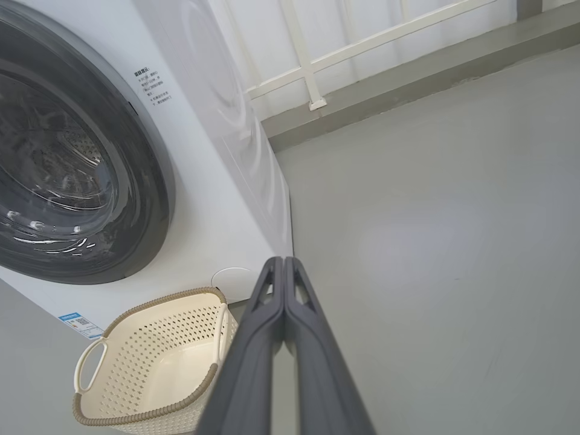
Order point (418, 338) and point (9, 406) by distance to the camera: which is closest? Point (418, 338)
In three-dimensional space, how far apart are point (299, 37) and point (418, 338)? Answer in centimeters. 99.5 cm
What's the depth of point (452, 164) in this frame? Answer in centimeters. 76.9 cm
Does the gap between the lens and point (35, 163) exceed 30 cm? Yes
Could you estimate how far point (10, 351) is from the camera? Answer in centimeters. 85.9 cm
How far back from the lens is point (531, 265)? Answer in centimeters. 49.3 cm
